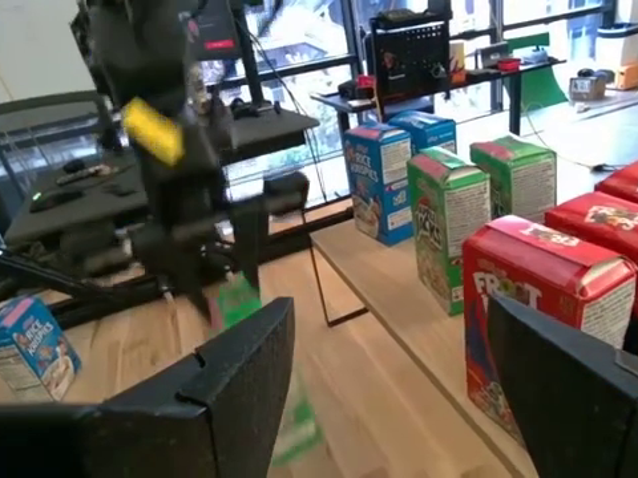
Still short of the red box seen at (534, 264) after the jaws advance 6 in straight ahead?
no
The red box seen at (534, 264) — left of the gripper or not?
no
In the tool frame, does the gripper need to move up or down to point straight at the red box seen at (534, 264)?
down
